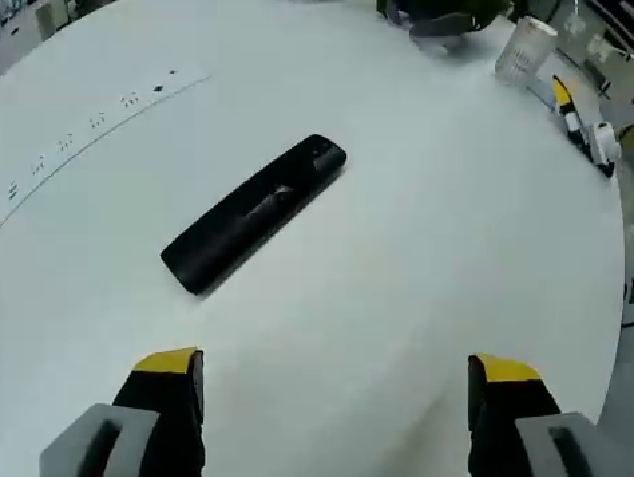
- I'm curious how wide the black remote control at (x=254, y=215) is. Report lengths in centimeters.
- I'd estimate 4.0 centimeters.
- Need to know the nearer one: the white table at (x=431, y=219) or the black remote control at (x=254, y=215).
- Pretty sure it's the black remote control.
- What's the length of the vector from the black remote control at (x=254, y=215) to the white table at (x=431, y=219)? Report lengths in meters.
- They're about 0.135 meters apart.
